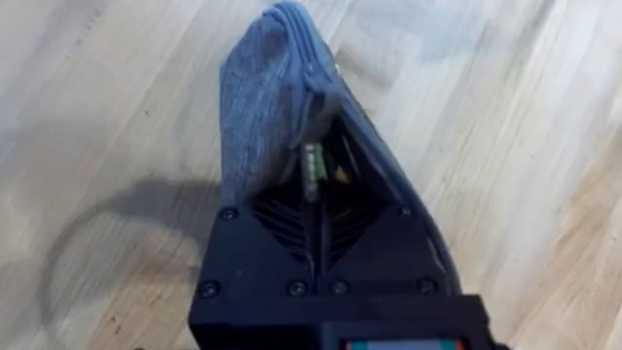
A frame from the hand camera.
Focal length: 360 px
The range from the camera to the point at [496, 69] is 28.1 centimetres.
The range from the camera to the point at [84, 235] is 21.4 centimetres.
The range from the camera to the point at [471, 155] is 27.4 centimetres.
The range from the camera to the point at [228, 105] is 20.6 centimetres.
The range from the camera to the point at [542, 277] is 28.6 centimetres.
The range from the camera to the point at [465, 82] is 27.4 centimetres.
